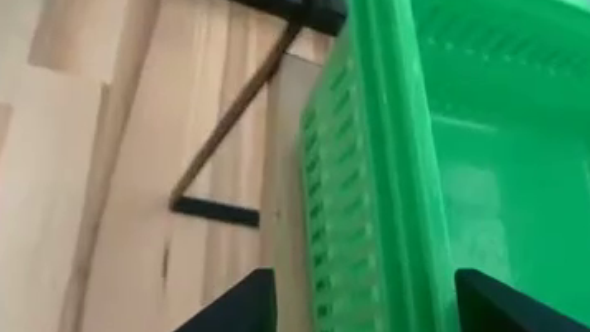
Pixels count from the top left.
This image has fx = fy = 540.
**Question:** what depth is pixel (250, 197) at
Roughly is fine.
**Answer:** roughly 33 cm

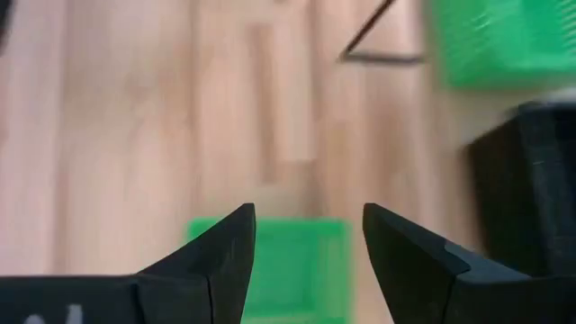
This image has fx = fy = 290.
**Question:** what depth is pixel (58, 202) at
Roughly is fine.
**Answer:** roughly 28 cm

